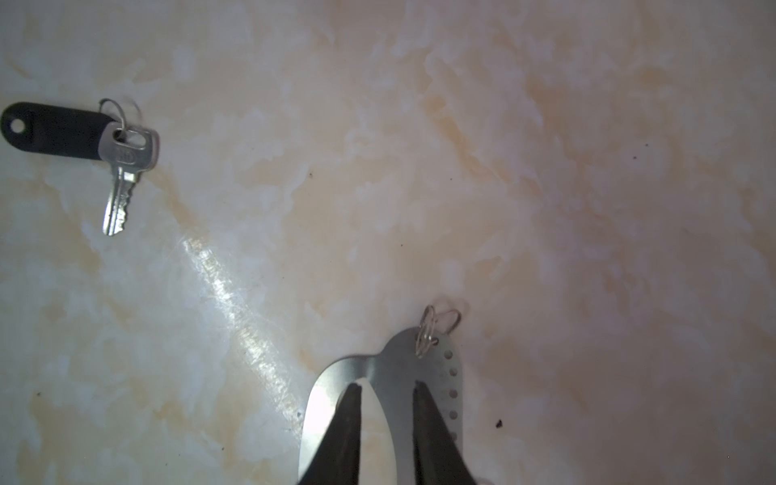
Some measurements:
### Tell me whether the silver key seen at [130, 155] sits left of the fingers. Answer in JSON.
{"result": true}

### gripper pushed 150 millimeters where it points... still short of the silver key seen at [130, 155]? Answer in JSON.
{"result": false}

